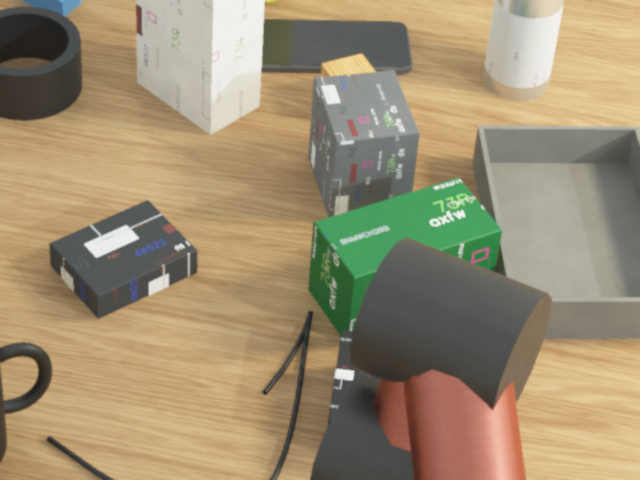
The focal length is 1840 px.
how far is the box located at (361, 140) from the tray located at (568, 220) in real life Just about 0.19 m.
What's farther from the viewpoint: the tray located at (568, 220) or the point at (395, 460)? The farther one is the tray located at (568, 220).
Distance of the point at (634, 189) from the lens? Looks like 1.53 m.
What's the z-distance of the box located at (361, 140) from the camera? Close to 1.43 m.
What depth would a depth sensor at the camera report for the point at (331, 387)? I'd say 1.35 m.
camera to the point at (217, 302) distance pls About 1.41 m from the camera.
